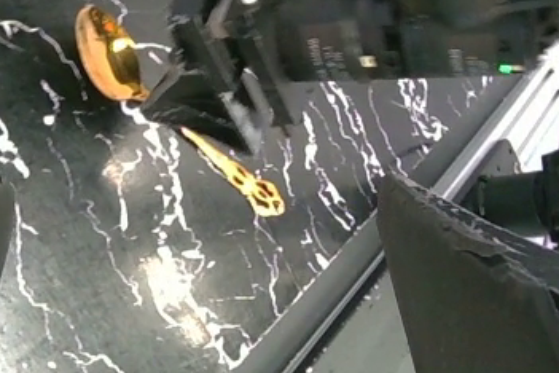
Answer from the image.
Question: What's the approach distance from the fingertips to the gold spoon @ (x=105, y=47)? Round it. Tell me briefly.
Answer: Around 7 inches to go.

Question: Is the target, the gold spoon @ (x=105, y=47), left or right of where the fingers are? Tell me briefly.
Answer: Left, judging by the image.

